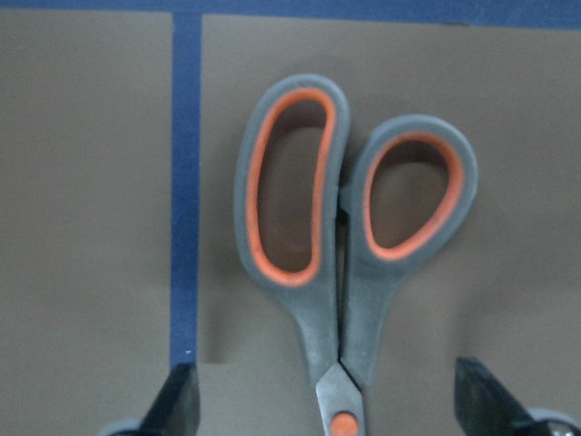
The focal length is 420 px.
<question>What's the 3D distance the spot at pixel (226, 263) to the spot at pixel (428, 327)? Give it in inches. A rough figure will do.</question>
<answer>about 3 in</answer>
<question>depth of the spot at pixel (428, 327)
Give it in inches. A rough figure will do.</question>
<answer>about 6 in</answer>
<question>For this image, determine the depth of the spot at pixel (226, 263). Give it in inches. A rough figure will do.</question>
<answer>about 6 in</answer>
<question>Estimate, in the real 3D scene, the distance from the spot at pixel (437, 376) to the spot at pixel (493, 257). Give it in inches. A rough figure will do.</question>
<answer>about 2 in</answer>
<question>What is the distance between the camera and the spot at pixel (302, 262)? Give it in inches. A rough figure will do.</question>
<answer>about 6 in</answer>
